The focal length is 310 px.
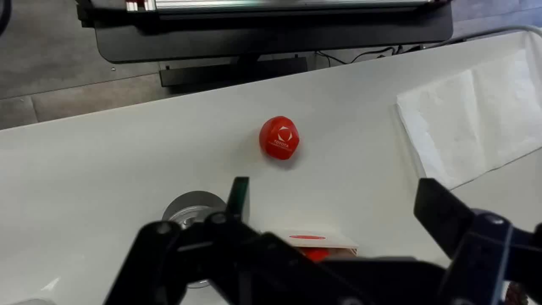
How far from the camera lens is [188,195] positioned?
1.360ft

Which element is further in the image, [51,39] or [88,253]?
[51,39]

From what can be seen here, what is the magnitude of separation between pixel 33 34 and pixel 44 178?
3.147 feet

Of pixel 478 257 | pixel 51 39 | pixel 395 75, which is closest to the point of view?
pixel 478 257

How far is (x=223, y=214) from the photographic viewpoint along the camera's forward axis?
4.64 inches

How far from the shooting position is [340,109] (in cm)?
48.3

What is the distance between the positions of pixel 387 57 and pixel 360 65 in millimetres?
49

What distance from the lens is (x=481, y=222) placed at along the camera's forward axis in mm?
114

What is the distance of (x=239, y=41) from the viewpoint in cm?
48.2

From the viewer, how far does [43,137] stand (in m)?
0.391

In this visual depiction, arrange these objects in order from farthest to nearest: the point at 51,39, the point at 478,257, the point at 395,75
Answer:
the point at 51,39
the point at 395,75
the point at 478,257

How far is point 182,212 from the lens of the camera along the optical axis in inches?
15.40

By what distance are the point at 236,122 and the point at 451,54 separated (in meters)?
0.381

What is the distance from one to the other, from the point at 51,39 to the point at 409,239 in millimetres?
1259

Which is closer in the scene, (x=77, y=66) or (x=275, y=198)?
(x=275, y=198)

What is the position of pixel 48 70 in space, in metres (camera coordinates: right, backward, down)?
(-0.772, -1.072, -0.286)

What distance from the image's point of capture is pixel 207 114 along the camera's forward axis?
1.433 ft

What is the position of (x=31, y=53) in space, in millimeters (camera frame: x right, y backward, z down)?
(-822, -1061, -342)

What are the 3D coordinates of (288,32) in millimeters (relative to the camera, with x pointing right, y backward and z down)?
(26, -501, -196)

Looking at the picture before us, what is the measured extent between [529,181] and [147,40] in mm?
694

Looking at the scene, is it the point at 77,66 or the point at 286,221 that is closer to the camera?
the point at 286,221

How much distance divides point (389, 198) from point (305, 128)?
182 millimetres

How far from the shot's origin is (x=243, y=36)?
483 mm
